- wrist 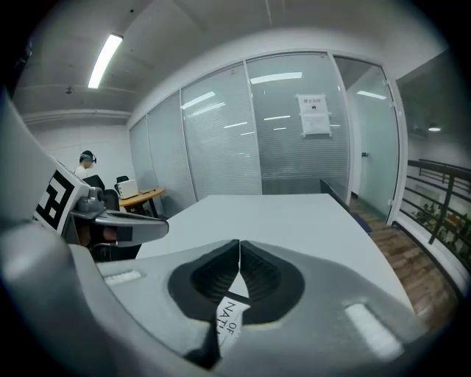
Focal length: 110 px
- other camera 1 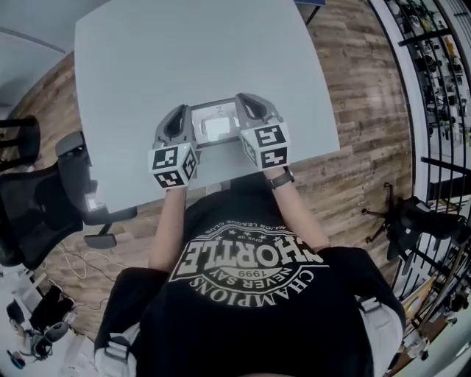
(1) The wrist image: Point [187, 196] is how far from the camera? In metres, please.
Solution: About 1.885 m from the camera.
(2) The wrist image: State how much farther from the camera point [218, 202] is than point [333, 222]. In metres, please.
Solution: Depth difference is 0.442 m.
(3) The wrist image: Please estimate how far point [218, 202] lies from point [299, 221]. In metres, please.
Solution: Around 0.571 m, point to point.
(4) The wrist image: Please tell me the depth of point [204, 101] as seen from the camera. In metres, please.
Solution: Approximately 1.328 m.
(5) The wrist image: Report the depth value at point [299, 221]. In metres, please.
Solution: Close to 0.456 m.
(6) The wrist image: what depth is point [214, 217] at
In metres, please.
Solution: About 0.601 m from the camera.
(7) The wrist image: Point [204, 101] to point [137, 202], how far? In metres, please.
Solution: 1.631 m or so.
